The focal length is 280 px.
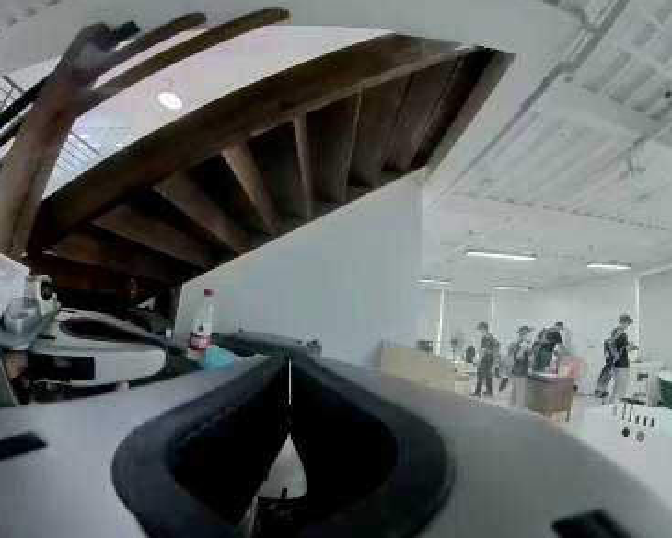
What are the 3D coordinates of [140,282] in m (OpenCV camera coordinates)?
(-1.395, 0.139, 1.738)

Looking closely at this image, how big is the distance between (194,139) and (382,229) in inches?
61.30

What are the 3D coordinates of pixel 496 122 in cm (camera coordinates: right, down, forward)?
(91.2, -77.2, 133.3)

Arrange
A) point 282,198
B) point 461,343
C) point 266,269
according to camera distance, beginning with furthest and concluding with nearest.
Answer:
point 461,343 > point 266,269 > point 282,198

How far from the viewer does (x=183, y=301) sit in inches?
77.59

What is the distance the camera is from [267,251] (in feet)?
6.521

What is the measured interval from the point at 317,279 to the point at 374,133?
106.6 centimetres

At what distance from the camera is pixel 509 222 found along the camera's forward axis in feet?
9.831

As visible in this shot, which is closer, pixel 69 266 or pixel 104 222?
pixel 104 222

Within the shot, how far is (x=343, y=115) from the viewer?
3.478 ft

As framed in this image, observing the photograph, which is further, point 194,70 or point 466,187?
point 466,187

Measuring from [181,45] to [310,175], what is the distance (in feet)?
3.292

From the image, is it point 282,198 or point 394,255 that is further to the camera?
point 394,255

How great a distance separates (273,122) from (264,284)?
4.398ft

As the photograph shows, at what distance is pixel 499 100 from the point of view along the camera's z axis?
1.165 metres

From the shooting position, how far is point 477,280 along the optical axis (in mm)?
5561

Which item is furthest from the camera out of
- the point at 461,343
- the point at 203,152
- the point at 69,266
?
the point at 461,343

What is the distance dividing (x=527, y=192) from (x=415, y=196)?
56.81 inches

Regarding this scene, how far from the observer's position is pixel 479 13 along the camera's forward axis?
0.733 metres

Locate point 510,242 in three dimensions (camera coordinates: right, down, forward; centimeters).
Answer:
(273.7, -34.7, 408.6)

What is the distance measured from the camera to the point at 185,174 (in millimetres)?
990

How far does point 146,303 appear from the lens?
188.5 cm

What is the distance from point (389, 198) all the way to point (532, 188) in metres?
1.646
